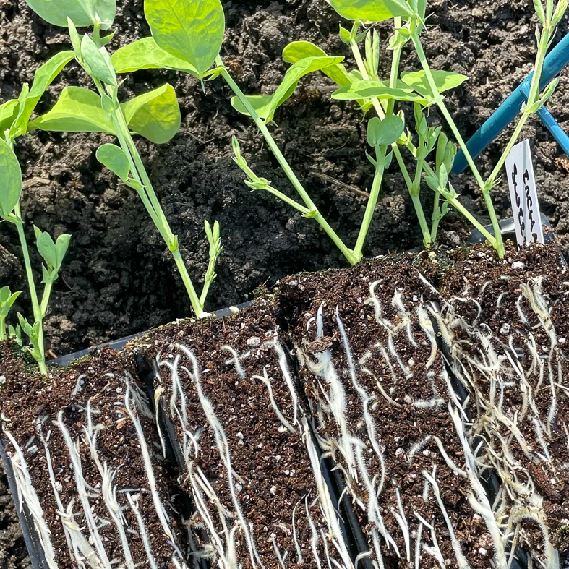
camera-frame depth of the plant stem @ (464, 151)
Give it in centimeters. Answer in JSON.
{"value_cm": 26.4}

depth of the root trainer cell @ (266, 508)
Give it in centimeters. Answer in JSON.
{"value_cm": 25.1}

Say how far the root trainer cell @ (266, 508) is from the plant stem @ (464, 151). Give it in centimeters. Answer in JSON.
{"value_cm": 12.1}

